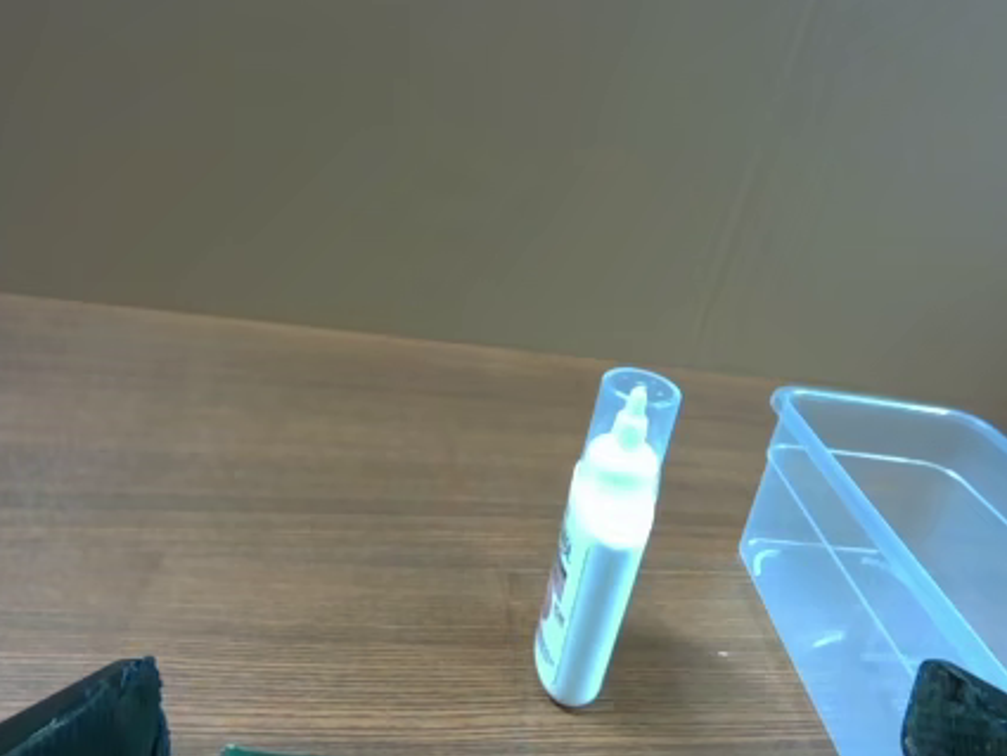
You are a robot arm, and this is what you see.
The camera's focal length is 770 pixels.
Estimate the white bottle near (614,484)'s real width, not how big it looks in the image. Close to 1.2 inches.
